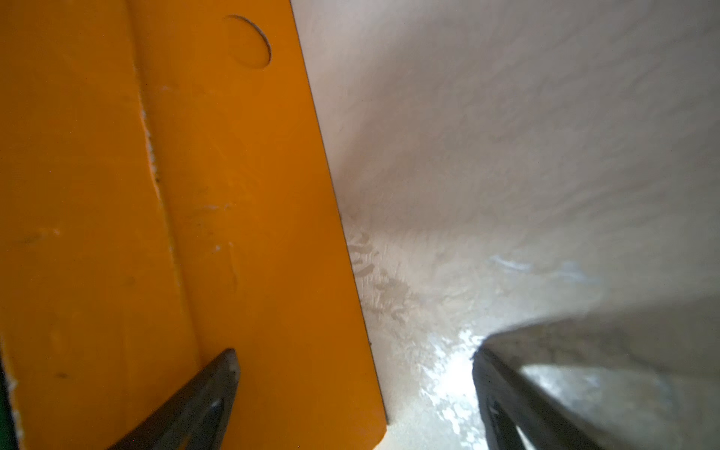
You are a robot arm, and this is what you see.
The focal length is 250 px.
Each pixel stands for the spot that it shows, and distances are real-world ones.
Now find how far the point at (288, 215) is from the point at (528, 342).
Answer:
It's about 10.6 centimeters.
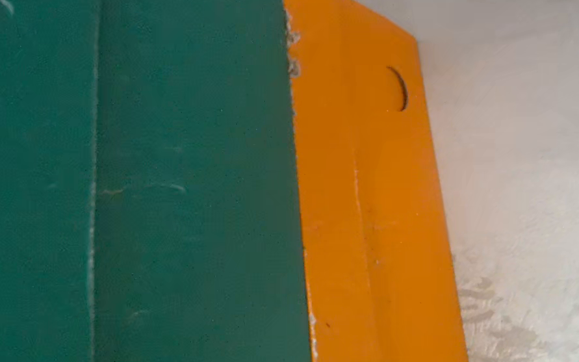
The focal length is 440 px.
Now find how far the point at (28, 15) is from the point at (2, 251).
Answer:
It's about 5.6 centimeters.
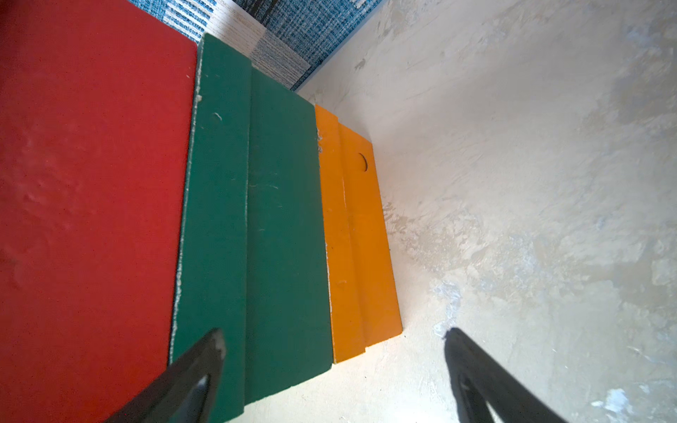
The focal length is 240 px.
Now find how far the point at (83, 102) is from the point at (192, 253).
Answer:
It's about 9.5 centimeters.
